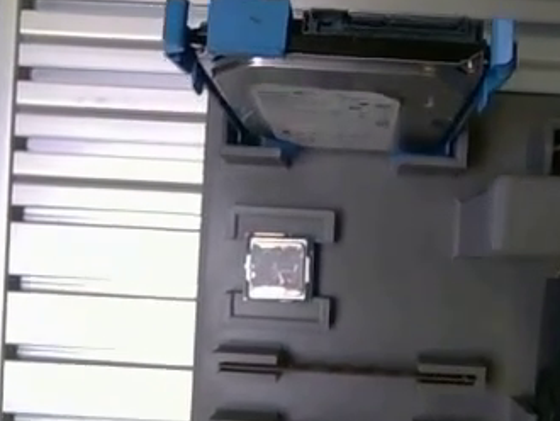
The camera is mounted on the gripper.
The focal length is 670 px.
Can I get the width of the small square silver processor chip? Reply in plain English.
3.4 cm, roughly.
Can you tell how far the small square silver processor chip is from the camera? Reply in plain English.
Estimated at 35.7 cm.
